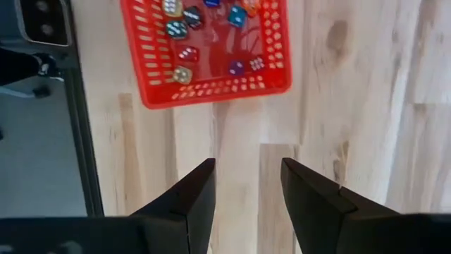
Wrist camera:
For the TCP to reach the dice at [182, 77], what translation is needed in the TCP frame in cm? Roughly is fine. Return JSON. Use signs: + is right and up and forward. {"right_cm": -5, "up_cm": 2, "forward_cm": 12}
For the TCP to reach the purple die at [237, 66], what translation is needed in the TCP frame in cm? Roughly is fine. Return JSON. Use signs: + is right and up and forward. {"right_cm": 0, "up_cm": 3, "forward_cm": 12}
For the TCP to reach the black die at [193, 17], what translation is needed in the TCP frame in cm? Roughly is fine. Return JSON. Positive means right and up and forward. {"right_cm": -4, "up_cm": 7, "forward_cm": 12}
